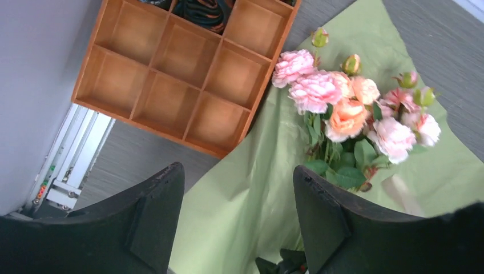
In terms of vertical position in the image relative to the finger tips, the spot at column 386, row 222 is further down.
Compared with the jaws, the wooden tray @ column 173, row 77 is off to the left.
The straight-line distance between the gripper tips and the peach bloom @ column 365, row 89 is 12.6 inches.
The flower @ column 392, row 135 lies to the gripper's right.
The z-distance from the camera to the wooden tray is 16.0 inches.
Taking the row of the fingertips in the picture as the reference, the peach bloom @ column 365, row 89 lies above it.
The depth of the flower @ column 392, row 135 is 14.3 inches.
